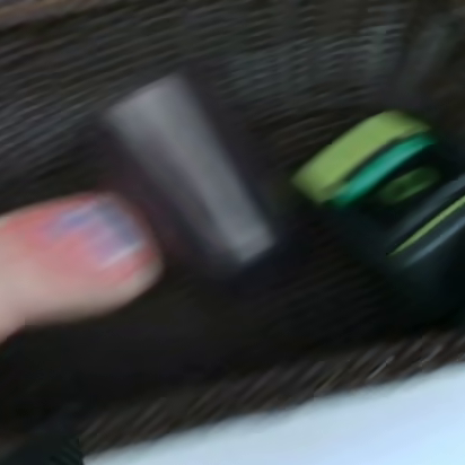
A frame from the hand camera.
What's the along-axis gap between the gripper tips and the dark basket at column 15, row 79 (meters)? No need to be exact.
Roughly 0.21 m.
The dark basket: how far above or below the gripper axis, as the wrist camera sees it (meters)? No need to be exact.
0.04 m up in the tool frame.
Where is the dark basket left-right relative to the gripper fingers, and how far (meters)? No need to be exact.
Roughly 0.12 m left.
